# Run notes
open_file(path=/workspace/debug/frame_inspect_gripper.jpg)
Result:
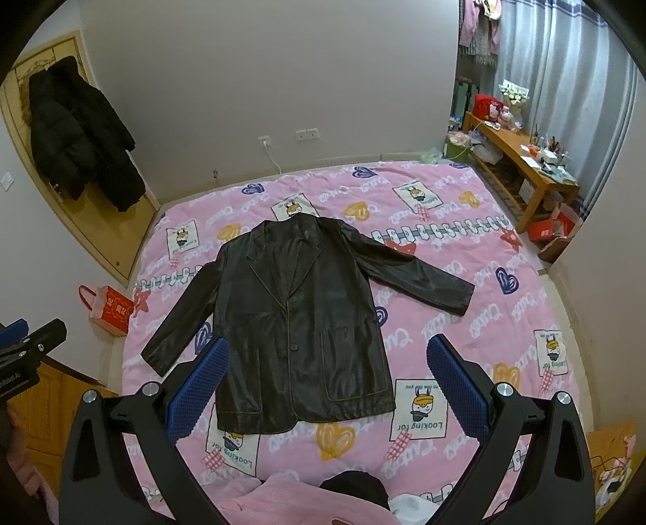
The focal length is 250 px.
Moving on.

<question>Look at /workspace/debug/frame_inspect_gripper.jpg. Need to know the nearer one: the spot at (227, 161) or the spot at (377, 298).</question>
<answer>The spot at (377, 298) is nearer.</answer>
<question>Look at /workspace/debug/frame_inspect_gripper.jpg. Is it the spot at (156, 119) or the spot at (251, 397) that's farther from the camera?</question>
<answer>The more distant is the spot at (156, 119).</answer>
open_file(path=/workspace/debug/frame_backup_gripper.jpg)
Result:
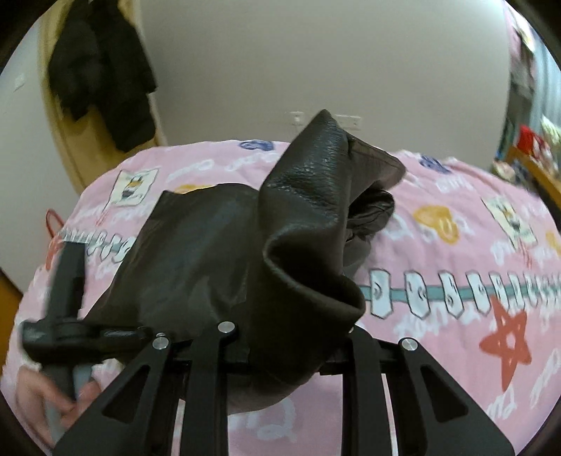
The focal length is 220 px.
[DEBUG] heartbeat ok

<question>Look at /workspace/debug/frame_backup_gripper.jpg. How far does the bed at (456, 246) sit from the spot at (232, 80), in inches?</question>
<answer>The distance is about 63.1 inches.</answer>
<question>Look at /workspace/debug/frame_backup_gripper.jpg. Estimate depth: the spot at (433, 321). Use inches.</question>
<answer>About 8.9 inches from the camera.</answer>
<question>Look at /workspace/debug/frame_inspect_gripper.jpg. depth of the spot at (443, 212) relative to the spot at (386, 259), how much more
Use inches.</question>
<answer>5.4 inches farther.</answer>
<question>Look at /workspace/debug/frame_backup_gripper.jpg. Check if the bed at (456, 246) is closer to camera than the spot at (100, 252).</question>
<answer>Yes</answer>
